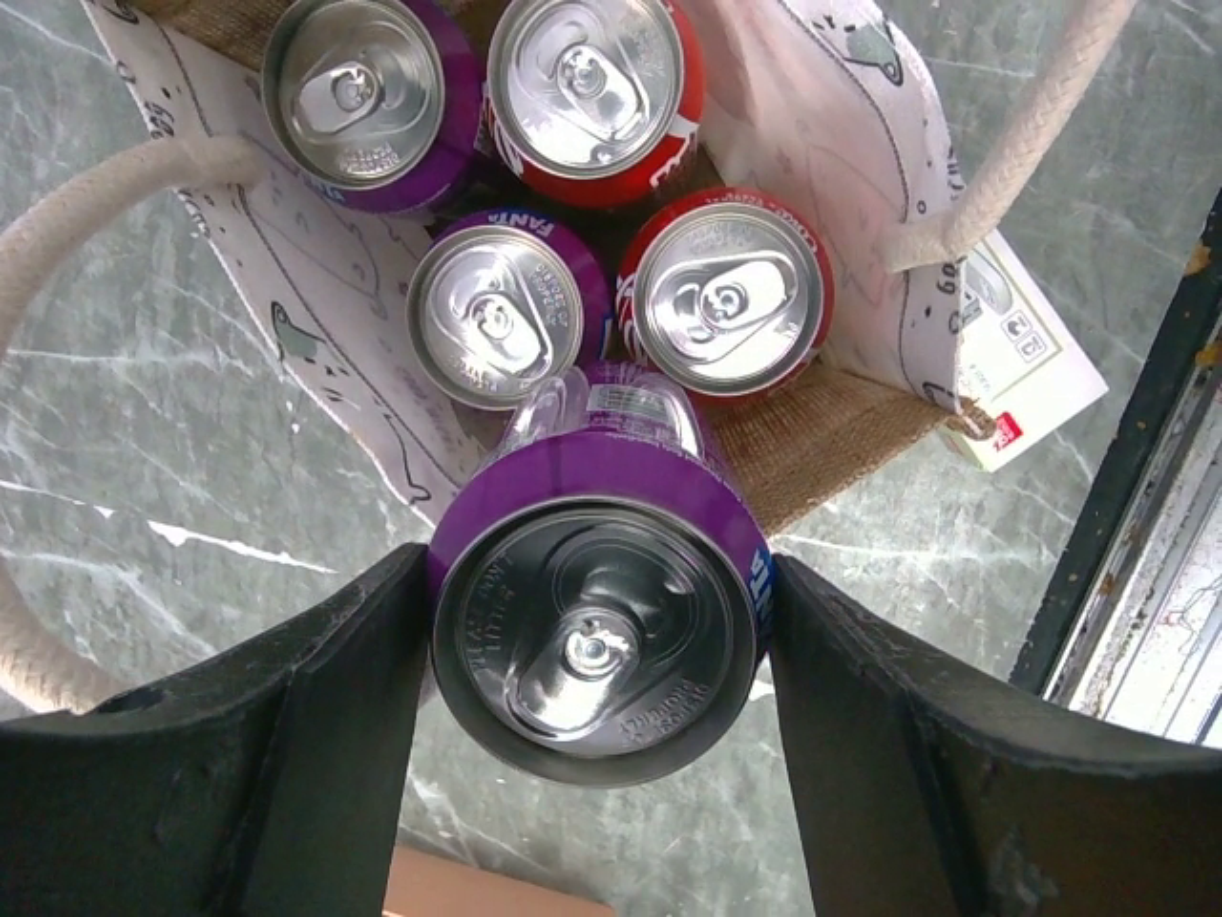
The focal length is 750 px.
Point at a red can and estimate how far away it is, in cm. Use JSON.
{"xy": [596, 81], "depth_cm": 20.2}
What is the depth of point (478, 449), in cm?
23.3
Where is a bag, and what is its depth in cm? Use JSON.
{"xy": [825, 113], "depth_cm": 20.5}
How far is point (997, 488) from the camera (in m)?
0.33
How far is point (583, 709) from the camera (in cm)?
13.0
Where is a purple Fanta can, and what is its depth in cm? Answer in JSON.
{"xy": [600, 562], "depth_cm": 12.4}
